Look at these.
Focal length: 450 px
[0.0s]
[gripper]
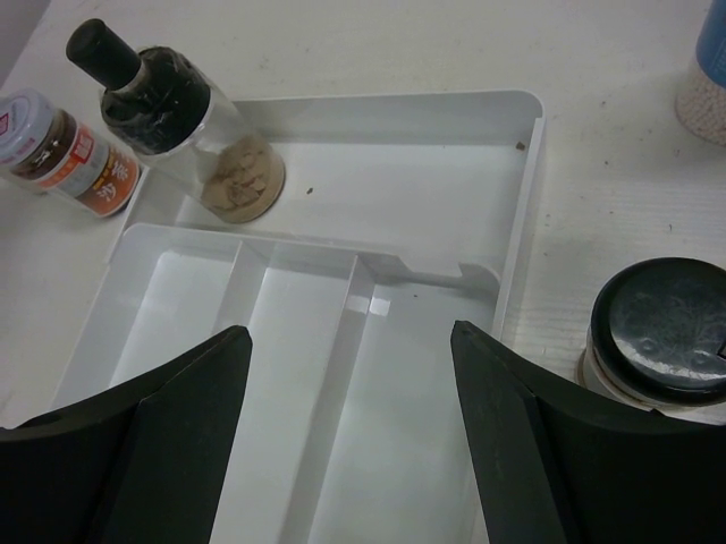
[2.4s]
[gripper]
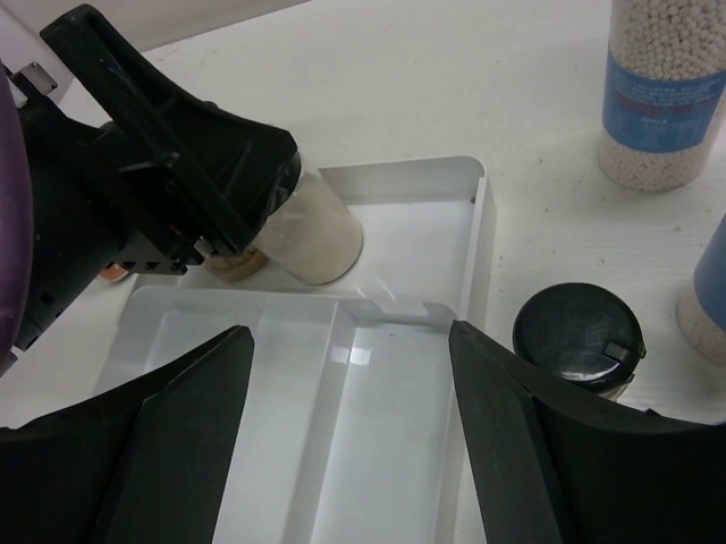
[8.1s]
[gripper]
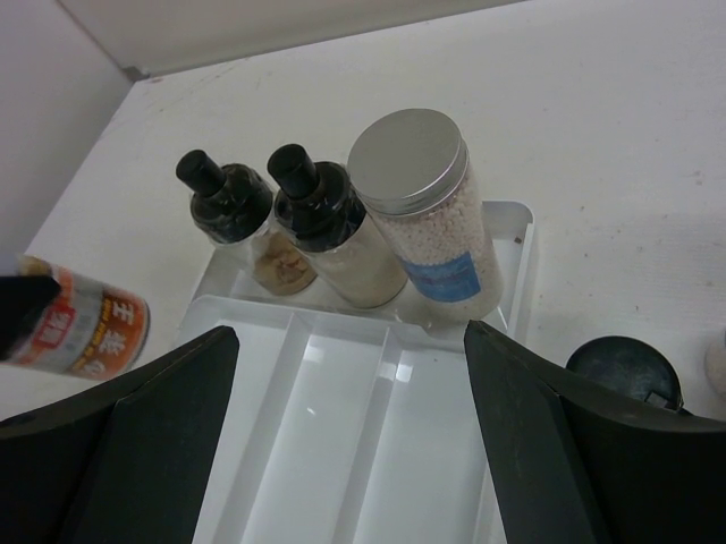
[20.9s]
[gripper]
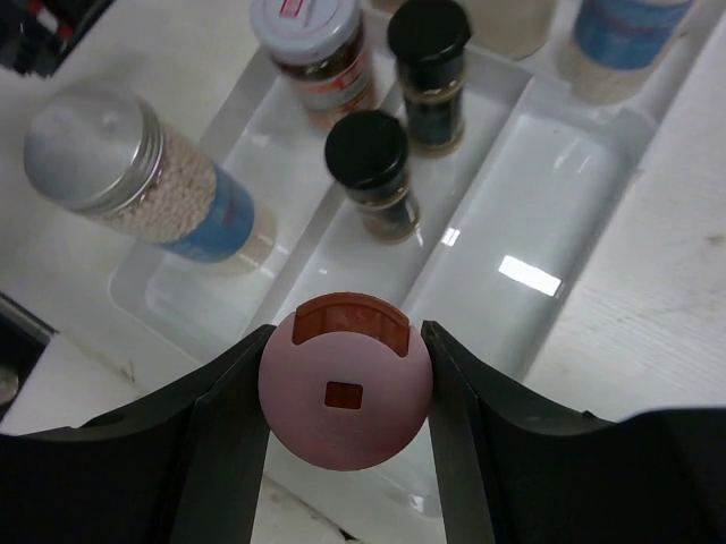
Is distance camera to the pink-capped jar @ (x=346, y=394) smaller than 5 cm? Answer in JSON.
{"result": false}
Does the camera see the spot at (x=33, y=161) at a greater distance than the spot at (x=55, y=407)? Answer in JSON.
{"result": false}
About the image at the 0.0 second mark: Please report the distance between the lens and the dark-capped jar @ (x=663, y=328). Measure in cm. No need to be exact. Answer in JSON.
{"result_cm": 12}
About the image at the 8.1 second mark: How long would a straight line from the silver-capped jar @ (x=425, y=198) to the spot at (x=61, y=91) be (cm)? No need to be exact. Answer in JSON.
{"result_cm": 76}
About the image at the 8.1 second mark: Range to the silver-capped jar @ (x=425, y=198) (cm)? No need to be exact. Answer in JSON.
{"result_cm": 20}
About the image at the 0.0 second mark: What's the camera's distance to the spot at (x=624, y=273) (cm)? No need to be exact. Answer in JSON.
{"result_cm": 13}
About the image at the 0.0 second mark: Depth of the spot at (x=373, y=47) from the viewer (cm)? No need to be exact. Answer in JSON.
{"result_cm": 34}
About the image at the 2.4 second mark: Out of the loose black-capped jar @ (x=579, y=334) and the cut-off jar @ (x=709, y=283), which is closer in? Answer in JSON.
{"result": "loose black-capped jar"}
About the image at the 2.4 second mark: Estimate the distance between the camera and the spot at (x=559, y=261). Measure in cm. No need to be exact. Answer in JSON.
{"result_cm": 27}
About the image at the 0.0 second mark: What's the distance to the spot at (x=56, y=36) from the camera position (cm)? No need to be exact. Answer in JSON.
{"result_cm": 56}
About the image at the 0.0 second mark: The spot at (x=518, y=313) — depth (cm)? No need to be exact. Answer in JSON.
{"result_cm": 23}
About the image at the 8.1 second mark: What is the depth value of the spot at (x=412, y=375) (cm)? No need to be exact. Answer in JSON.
{"result_cm": 31}
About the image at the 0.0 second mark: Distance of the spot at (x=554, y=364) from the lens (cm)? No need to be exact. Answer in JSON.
{"result_cm": 22}
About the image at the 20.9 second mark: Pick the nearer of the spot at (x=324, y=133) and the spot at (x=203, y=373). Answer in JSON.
{"result": "spot at (x=203, y=373)"}
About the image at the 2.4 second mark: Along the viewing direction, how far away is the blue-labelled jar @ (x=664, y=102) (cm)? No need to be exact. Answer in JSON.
{"result_cm": 21}
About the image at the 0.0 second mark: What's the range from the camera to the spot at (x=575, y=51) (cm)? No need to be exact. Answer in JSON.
{"result_cm": 28}
